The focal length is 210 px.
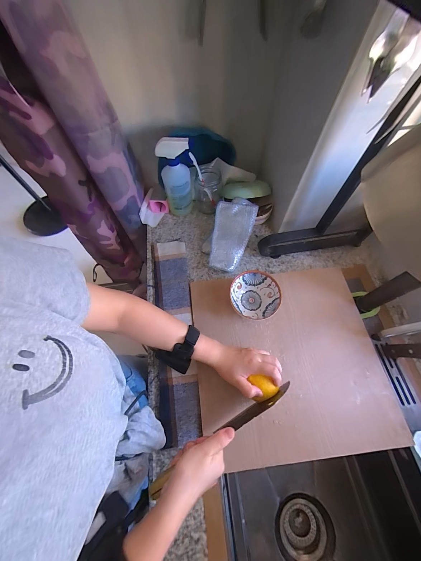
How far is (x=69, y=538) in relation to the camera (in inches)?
6.63

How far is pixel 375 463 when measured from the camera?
56.0cm

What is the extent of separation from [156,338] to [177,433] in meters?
0.196

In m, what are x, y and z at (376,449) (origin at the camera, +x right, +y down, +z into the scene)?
(0.302, 0.307, 0.388)

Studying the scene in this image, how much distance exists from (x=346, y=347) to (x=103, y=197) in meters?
0.697

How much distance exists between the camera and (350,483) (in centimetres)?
56.1

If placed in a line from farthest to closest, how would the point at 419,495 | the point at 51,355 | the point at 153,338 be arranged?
the point at 419,495, the point at 153,338, the point at 51,355

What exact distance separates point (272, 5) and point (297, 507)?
1.065 metres

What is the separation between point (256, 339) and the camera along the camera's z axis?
47.6 cm

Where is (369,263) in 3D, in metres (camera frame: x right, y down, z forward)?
(0.425, -0.045, 0.572)

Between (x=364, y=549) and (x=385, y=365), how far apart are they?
0.424 metres

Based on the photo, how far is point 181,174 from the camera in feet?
1.737

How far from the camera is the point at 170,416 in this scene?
1.364 ft

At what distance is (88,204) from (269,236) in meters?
0.464

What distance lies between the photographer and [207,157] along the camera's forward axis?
0.566 meters

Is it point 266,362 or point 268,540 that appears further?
point 268,540

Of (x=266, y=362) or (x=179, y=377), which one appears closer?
(x=266, y=362)

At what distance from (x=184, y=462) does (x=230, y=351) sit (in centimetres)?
17.7

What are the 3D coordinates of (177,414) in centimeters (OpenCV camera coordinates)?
(-6.4, 26.2, 41.7)

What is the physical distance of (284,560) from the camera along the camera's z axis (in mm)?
477

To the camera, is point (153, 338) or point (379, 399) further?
point (379, 399)

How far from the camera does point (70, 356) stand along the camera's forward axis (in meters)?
0.210

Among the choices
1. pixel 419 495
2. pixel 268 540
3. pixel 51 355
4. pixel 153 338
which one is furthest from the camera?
pixel 268 540
